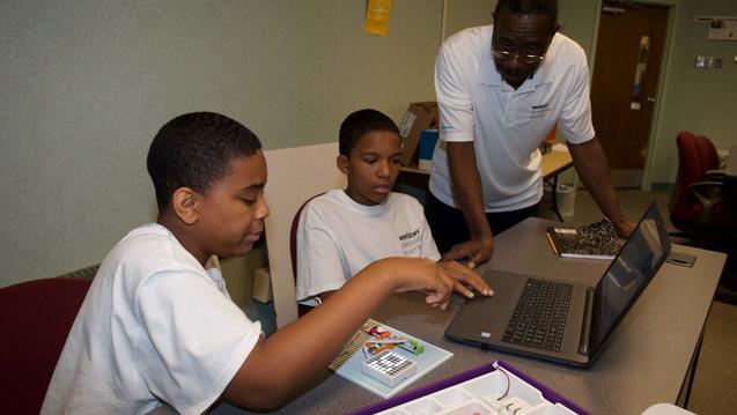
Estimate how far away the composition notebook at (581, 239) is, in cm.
162.1
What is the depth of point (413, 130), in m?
3.027
